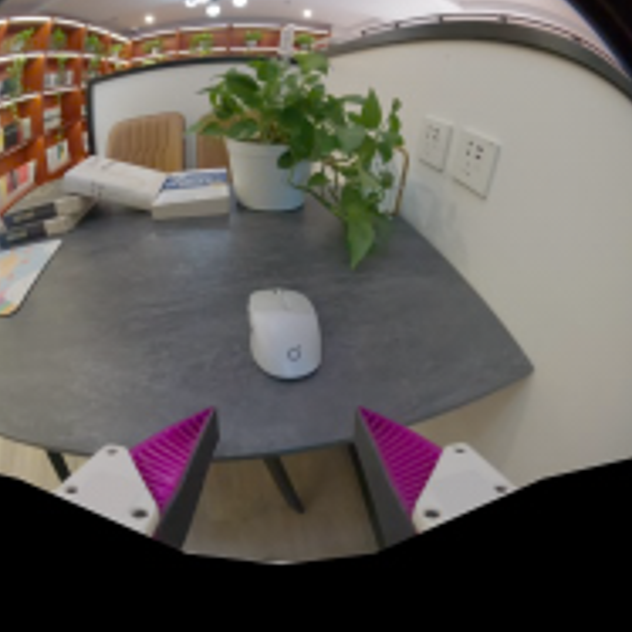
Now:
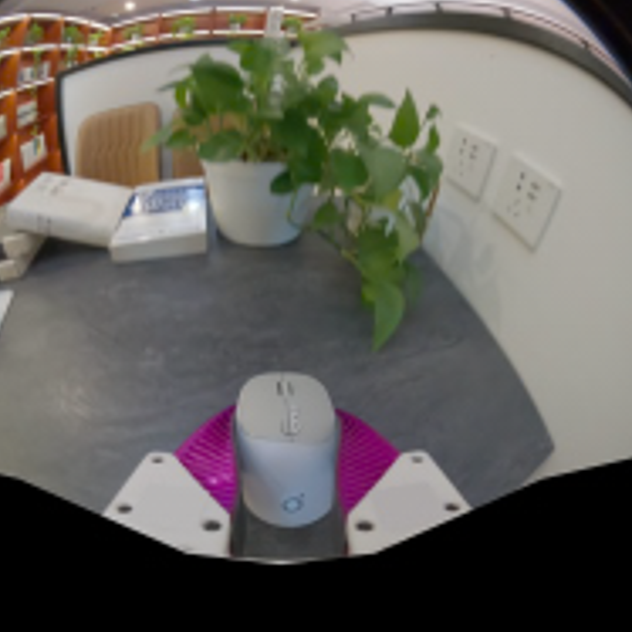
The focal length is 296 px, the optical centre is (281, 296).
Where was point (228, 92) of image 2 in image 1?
[247, 92]
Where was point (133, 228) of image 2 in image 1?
[170, 195]
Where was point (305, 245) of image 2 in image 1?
[307, 210]
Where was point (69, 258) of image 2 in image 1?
[113, 219]
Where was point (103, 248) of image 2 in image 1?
[144, 210]
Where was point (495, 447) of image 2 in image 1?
[463, 347]
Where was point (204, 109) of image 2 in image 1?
[230, 108]
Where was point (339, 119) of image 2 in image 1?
[324, 112]
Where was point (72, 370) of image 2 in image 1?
[118, 280]
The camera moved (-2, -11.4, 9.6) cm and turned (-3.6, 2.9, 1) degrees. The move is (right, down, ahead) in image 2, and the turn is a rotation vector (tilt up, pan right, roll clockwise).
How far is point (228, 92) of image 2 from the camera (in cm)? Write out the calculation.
Same point in image 1: (247, 92)
Lens distortion: too large to triangulate
Depth ≈ 21.0 cm
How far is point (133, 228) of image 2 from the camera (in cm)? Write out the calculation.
Same point in image 1: (170, 195)
Lens distortion: too large to triangulate
Depth ≈ 37.9 cm
